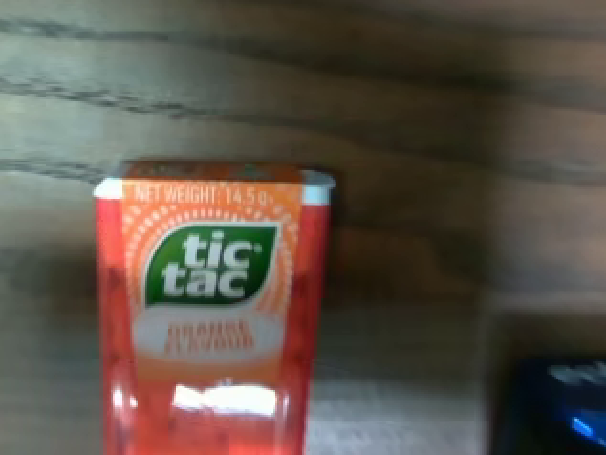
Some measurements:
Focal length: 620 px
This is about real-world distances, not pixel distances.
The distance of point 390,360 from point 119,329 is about 5.7 cm.
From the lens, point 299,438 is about 12.0 cm away.
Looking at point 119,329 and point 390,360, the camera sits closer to point 119,329.
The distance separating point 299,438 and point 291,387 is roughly 1.2 cm.
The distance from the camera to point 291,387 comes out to 11.5 cm.
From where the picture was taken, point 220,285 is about 10.7 cm away.
